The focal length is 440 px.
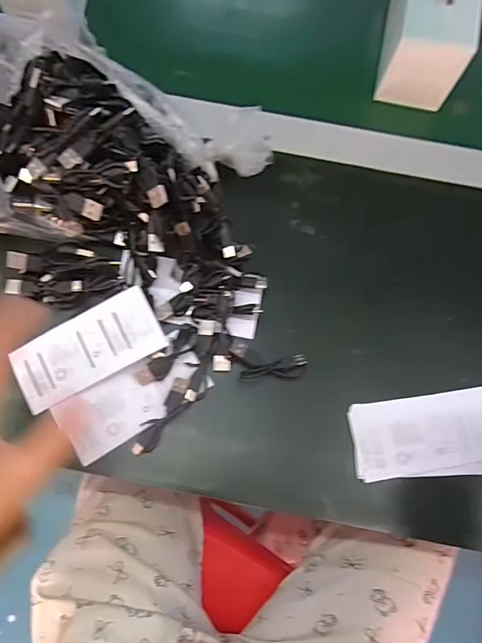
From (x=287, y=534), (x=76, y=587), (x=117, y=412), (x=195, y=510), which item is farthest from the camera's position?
(x=287, y=534)

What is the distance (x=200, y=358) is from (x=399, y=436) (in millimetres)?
168

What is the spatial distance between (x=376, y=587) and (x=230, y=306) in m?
0.335

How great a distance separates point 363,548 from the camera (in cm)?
47.3

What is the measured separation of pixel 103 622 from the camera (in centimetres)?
38.5

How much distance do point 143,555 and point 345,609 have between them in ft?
0.735

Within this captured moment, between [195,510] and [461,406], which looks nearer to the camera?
[461,406]

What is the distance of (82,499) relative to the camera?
513mm

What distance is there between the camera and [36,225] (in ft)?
1.178

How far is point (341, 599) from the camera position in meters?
0.440

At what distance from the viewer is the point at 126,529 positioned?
46.2 cm

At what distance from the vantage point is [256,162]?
1.252 feet

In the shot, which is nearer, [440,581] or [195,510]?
[440,581]

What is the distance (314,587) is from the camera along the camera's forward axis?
0.460 metres

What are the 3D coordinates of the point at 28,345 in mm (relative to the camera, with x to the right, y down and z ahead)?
(-169, 21, 336)

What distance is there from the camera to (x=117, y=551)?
44.0 cm

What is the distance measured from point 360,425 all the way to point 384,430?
0.020 meters

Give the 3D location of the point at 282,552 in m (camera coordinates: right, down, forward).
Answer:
(0.068, 0.377, 0.674)

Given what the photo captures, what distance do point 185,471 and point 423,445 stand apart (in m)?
0.188

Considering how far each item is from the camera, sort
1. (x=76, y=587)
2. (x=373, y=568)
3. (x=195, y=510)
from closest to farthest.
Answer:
(x=76, y=587) < (x=373, y=568) < (x=195, y=510)

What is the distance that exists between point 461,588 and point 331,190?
1054mm

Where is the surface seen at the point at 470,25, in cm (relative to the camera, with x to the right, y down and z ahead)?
(17.9, -22.7, 42.8)

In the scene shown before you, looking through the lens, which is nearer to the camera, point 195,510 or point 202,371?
point 202,371
